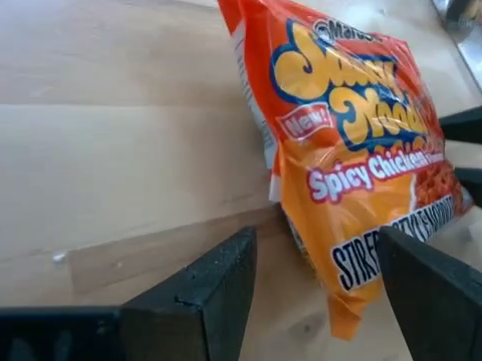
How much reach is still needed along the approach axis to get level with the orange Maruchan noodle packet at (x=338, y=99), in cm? Approximately 2.8 centimeters.
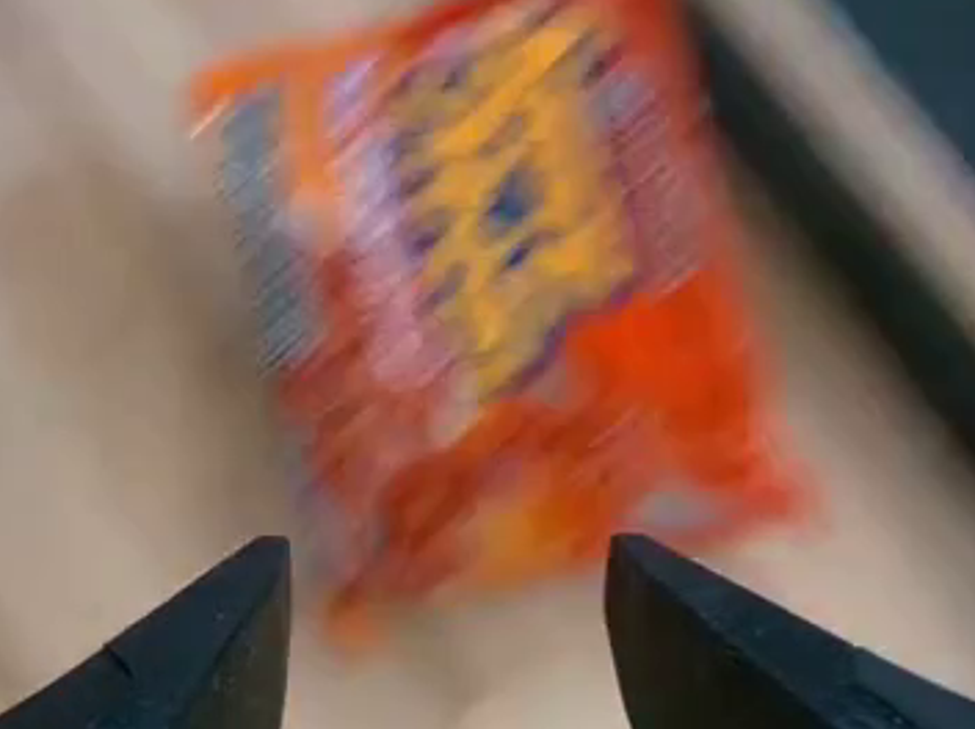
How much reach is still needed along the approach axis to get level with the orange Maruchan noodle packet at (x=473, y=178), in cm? Approximately 11.6 centimeters.
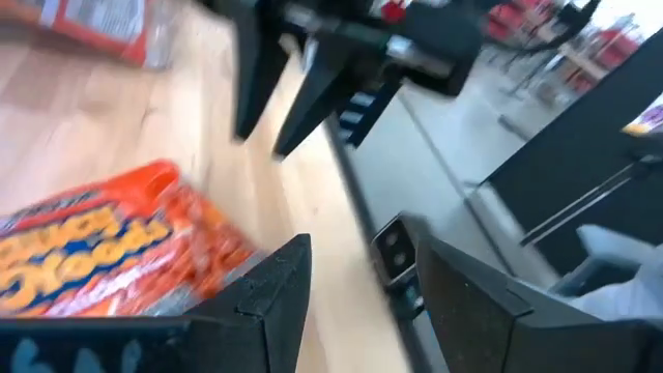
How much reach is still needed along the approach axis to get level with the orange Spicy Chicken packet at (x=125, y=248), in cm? Approximately 4.7 centimeters.
